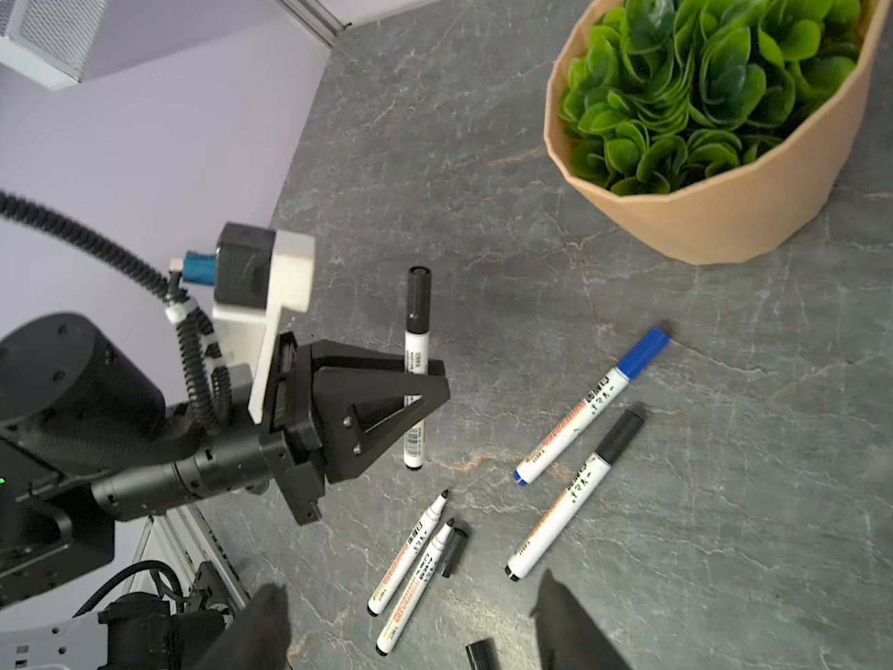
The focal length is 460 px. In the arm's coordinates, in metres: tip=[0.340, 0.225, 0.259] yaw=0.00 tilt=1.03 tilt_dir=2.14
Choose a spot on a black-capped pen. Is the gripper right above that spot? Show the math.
Black-capped pen: at (416, 347)
Going straight down, the gripper lands at: (688, 551)
Error right in the image ≈ -0.091 m
Error up in the image ≈ 0.104 m
Image right, in the arm's axes = (cos(yaw), sin(yaw)) = (cos(0.00), sin(0.00)) = (1.000, 0.000)
Image up, in the arm's axes = (-sin(yaw), cos(yaw)) = (0.000, 1.000)
Move = error right · image right + error up · image up = -0.091 · (1.000, 0.000) + 0.104 · (0.000, 1.000) = (-0.091, 0.104) m
New position = tip + move = (0.340, 0.225) + (-0.091, 0.104) = (0.249, 0.329) m
Distance to move = √((-0.091)² + 0.104²) = 0.138 m
Lined up (within 0.02 m)? 0.138 ≥ 0.02, so no
